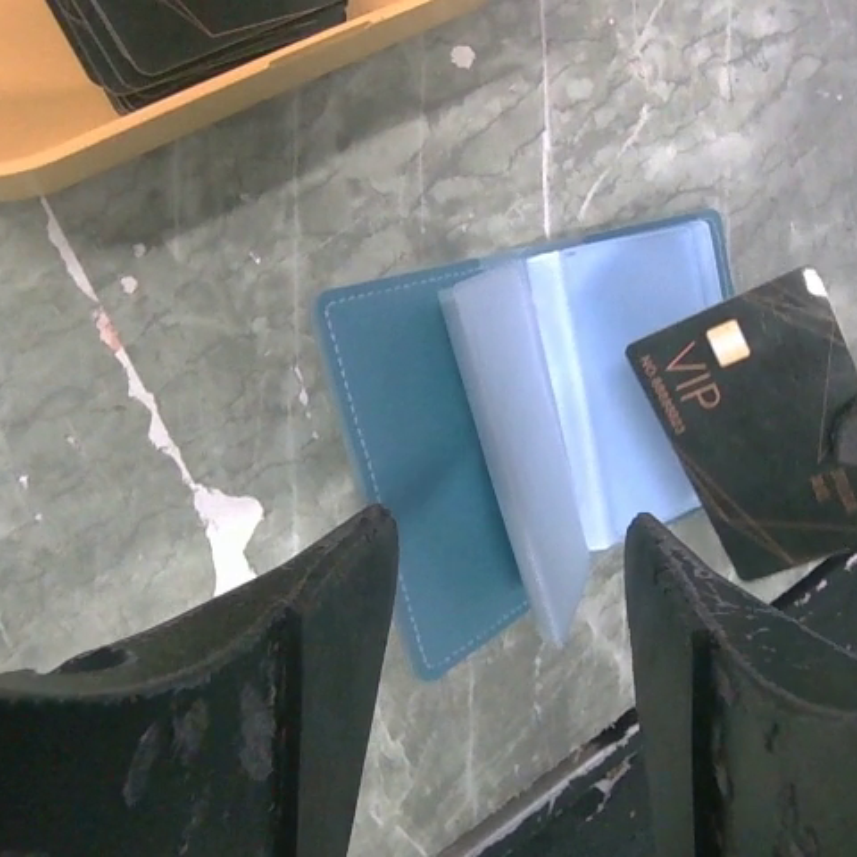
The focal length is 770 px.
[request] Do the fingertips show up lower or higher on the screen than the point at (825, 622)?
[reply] higher
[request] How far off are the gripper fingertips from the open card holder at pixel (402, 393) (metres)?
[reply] 0.081 m
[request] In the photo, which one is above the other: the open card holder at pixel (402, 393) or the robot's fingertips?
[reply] the open card holder at pixel (402, 393)
